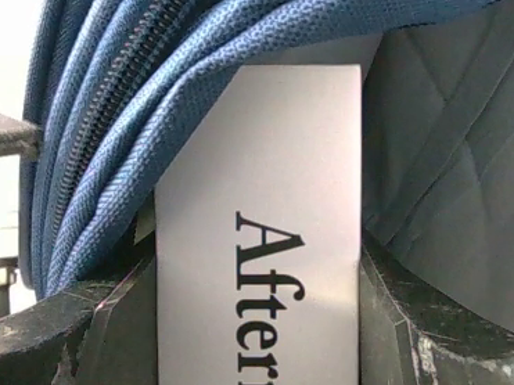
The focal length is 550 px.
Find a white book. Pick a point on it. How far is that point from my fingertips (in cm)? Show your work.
Where the fingertips would meet: at (264, 234), depth ≈ 14.9 cm
White book: at (261, 184), depth ≈ 11.3 cm
Forward = object depth − fingertip depth = 11.3 − 14.9 = -3.6 cm
Right of the fingertips ≈ 0.1 cm
Down from the fingertips ≈ -1.5 cm
Straight-line distance = √(forward² + right² + down²) = √((-3.6)² + 0.1² + (-1.5)²) = 3.9 cm
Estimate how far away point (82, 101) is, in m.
0.101
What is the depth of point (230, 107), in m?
0.112
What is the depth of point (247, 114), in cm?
11.2
